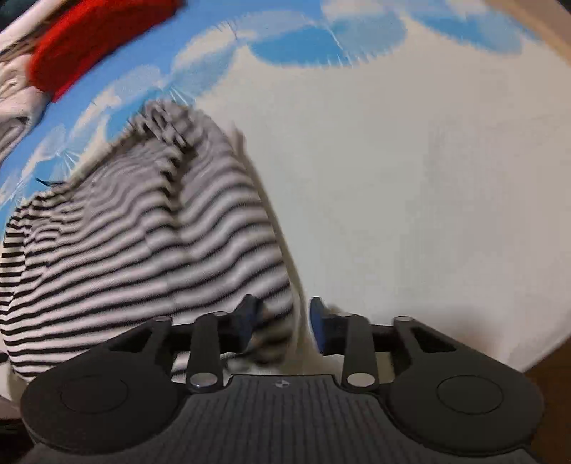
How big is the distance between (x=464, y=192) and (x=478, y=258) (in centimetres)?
6.1

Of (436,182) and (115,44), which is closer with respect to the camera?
(436,182)

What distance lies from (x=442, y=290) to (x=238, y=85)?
34.0cm

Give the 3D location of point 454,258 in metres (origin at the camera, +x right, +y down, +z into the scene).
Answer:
(0.134, 0.014, 0.180)

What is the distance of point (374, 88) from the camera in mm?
260

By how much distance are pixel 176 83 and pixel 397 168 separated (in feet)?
1.22

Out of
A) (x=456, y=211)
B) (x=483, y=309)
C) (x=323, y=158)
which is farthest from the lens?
(x=323, y=158)

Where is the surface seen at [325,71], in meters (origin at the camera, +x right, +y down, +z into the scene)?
(0.053, -0.215, 0.288)

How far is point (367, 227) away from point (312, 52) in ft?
0.91

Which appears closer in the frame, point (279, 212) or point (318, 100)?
point (279, 212)

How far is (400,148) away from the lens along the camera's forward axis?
0.23m

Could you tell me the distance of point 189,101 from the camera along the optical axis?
1.088ft

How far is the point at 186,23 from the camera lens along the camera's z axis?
0.49m

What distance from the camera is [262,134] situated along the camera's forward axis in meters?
0.27

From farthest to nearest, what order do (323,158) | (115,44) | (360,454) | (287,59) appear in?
(115,44) > (287,59) > (323,158) > (360,454)

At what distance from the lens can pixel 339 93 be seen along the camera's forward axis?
26.8 centimetres

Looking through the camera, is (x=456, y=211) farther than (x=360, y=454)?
Yes

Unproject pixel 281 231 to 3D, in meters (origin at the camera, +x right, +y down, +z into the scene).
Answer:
(-0.002, -0.008, 0.224)

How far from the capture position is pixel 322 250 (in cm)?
20.9

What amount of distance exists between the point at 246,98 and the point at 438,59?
272 millimetres

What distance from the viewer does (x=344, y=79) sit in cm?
27.5

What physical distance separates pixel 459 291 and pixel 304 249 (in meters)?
0.13

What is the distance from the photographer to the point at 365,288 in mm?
190
